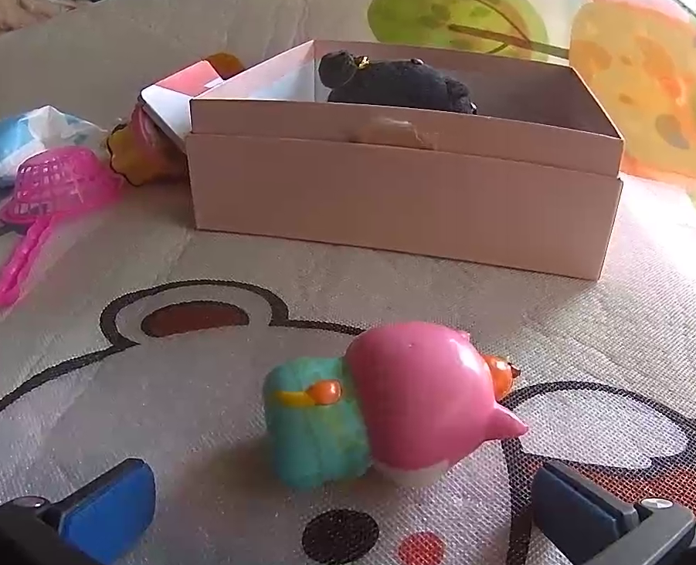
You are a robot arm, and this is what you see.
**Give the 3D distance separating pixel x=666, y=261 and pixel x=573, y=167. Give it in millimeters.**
Straight line: 95 mm.

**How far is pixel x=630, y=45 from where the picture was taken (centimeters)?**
Roughly 48.6 cm from the viewpoint.

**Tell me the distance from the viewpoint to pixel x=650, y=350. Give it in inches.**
Roughly 8.1 in.

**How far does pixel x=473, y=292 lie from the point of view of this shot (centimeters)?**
About 24.3 cm.

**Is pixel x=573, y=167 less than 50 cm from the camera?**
yep

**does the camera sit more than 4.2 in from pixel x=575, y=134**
yep

